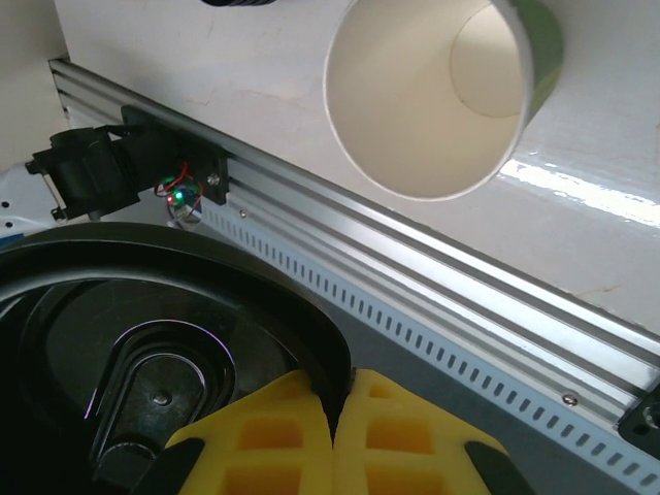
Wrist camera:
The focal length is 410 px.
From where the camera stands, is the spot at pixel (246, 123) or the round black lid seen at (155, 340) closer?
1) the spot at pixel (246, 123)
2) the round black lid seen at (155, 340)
2)
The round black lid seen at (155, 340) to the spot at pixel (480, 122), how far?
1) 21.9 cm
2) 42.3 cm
1)
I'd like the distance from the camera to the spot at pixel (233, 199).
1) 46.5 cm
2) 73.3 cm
1)
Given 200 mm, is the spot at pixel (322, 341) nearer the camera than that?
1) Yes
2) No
1)
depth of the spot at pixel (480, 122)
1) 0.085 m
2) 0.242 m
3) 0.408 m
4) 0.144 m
2)
